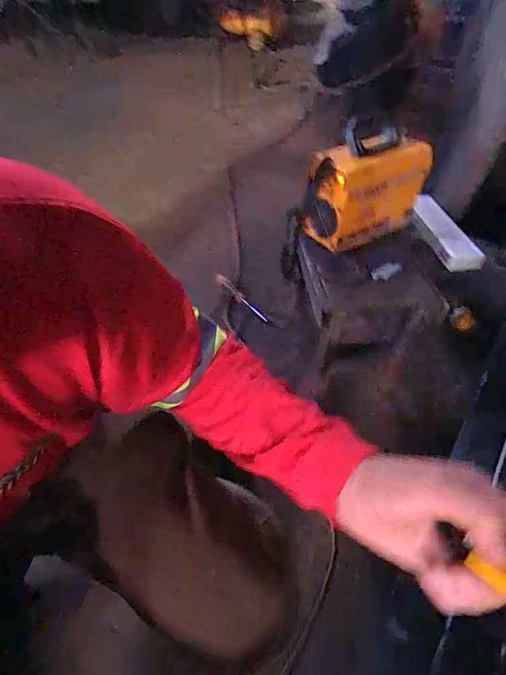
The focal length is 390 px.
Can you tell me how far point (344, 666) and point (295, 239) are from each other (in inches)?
32.68

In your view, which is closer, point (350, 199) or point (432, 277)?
point (350, 199)

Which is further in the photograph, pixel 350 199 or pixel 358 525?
pixel 350 199

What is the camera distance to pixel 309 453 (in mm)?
299

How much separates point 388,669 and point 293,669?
139mm

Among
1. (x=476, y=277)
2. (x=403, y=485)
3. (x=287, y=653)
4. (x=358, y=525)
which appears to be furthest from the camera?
(x=476, y=277)

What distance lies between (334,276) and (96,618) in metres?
0.802

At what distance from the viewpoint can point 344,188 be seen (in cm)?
77.4

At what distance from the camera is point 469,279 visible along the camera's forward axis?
1037 mm

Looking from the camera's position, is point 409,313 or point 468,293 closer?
point 409,313

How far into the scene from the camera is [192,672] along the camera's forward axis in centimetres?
59.5

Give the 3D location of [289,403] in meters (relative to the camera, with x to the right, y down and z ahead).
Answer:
(0.031, 0.055, 0.327)

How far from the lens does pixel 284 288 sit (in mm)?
1129

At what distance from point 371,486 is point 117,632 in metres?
0.590

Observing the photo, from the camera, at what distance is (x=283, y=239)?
101.8 centimetres

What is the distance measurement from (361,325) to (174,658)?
741mm

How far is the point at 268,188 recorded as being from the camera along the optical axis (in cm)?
97.8

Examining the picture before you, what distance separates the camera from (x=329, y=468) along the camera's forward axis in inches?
11.56

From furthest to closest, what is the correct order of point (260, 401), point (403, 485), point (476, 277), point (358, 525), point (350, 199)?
point (476, 277)
point (350, 199)
point (260, 401)
point (358, 525)
point (403, 485)

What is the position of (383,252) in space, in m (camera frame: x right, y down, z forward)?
(0.352, -0.230, 1.059)

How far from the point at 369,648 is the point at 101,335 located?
2.021ft

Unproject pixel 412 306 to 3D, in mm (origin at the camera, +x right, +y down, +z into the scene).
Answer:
(345, -68, 849)

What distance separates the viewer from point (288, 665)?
0.587m
